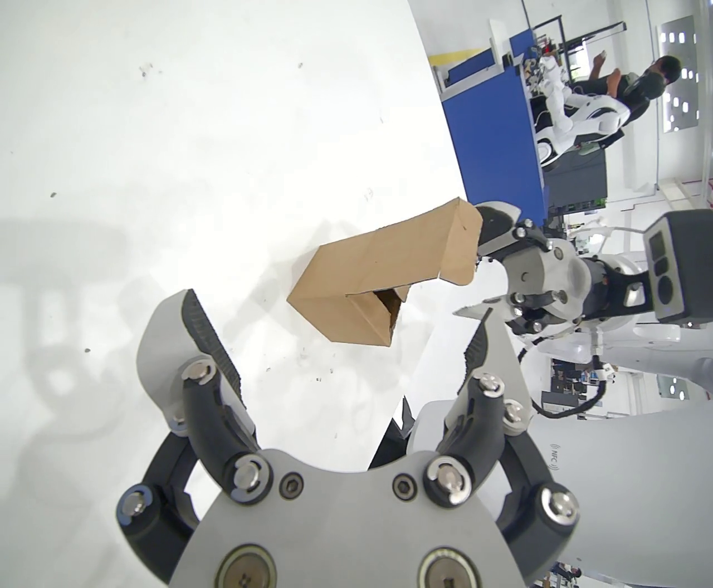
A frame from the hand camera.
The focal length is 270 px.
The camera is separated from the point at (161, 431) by 18.1 centimetres.
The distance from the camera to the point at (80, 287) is 15.2 centimetres.
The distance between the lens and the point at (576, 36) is 320.4 centimetres.
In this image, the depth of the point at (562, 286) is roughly 21.6 centimetres.
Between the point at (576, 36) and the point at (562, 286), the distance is 558.9 centimetres.
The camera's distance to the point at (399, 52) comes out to 46.1 centimetres.
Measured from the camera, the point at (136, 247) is 17.4 centimetres away.
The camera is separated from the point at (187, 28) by 19.8 centimetres.
